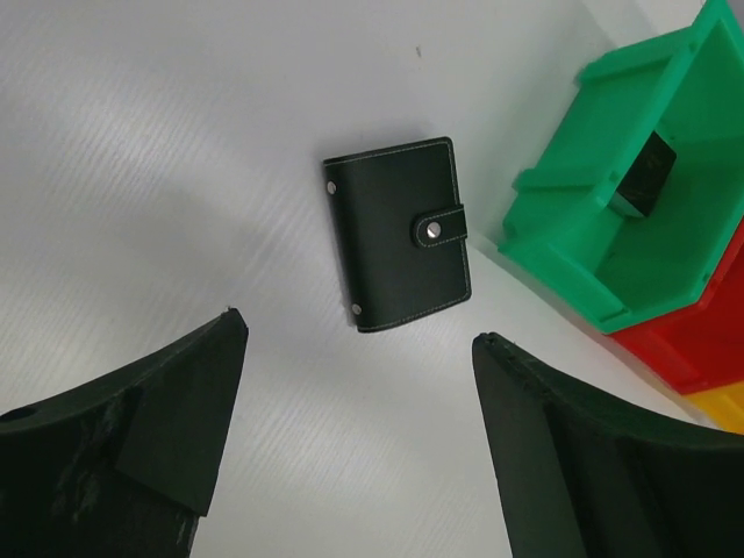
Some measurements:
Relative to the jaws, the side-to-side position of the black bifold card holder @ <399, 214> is 2.0 cm right.
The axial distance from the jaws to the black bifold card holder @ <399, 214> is 11.7 cm.
